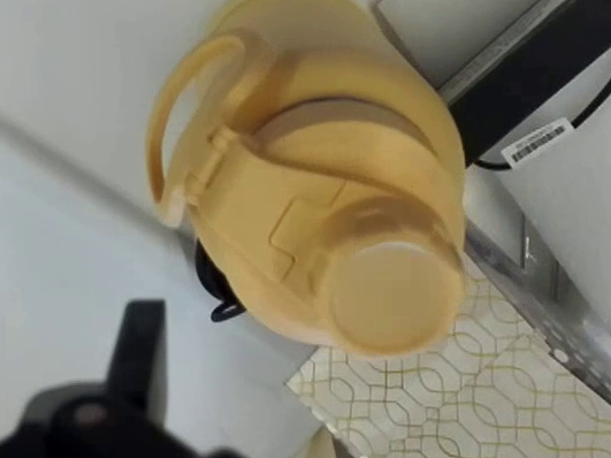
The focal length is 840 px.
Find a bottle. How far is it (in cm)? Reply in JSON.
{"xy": [319, 153], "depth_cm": 22.3}
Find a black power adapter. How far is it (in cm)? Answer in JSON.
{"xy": [537, 68], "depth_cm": 37.8}
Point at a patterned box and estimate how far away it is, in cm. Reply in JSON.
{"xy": [468, 419], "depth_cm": 38.2}
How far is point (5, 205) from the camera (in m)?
0.47
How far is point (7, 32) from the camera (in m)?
0.44
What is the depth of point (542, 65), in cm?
37.7
